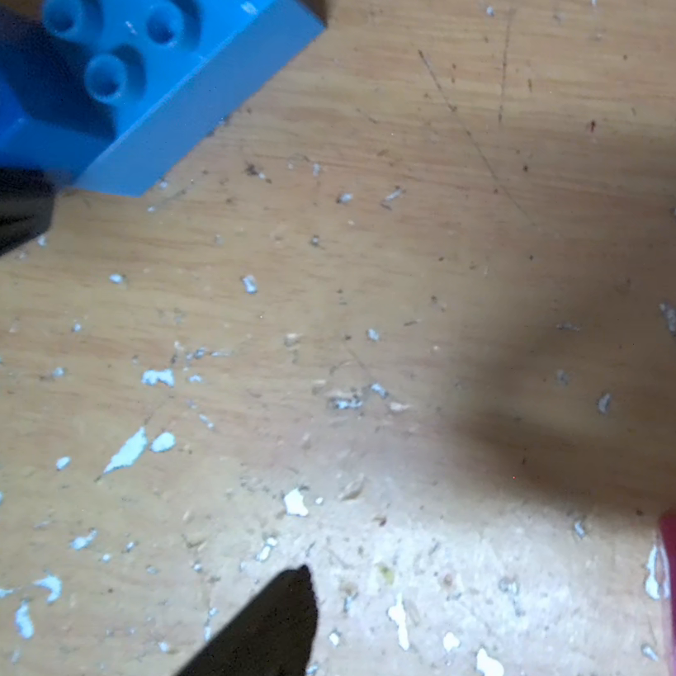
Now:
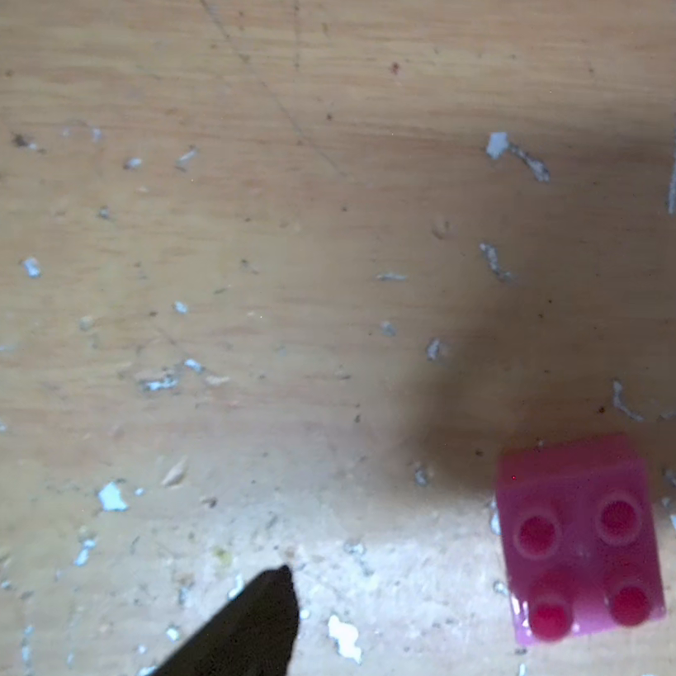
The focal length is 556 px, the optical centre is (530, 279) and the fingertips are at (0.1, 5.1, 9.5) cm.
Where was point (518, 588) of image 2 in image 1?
out of view
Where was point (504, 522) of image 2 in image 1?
[671, 592]
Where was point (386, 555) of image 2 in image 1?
[538, 599]
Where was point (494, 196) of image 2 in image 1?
out of view
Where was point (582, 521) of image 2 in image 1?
out of view
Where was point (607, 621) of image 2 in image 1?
out of view
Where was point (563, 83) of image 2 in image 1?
out of view
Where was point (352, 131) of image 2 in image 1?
[545, 183]
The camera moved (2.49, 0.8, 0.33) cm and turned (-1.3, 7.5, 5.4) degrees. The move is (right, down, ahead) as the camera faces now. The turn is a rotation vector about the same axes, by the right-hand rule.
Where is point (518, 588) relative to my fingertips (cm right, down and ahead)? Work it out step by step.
Match in image 1: out of view, so can't triangulate
Depth by eye ≈ 11.1 cm
Right of the camera ≈ -0.2 cm
Down from the camera ≈ 5.7 cm
Offset = (right, down, depth) − fingertips = (-0.2, 5.7, 11.1) − (0.1, 5.1, 9.5) = (-0.3, 0.6, 1.6) cm
Between the fingers? maybe
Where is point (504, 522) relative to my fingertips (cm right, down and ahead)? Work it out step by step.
Match in image 1: (671, 592)
Lens distortion: small
Corrected for the turn = (671, 592) rotated by (1.3, -7.5, -5.4) degrees = (621, 557)
Parallax in x = 621 − 504 = 117 px
Pixels from centre = 621 − 530 = 91 px
Depth = (focal length × move right − pixels from centre × move ahead) / parallax = (556 × 2.49 − 91 × 0.33) / 117 = (1384.44 − 30.03) / 117 = 1354.41 / 117 = 11.6 cm
Right of the camera ≈ -0.6 cm
Down from the camera ≈ 4.7 cm
Offset = (right, down, depth) − fingertips = (-0.6, 4.7, 11.6) − (0.1, 5.1, 9.5) = (-0.7, -0.4, 2.1) cm
Between the fingers? no
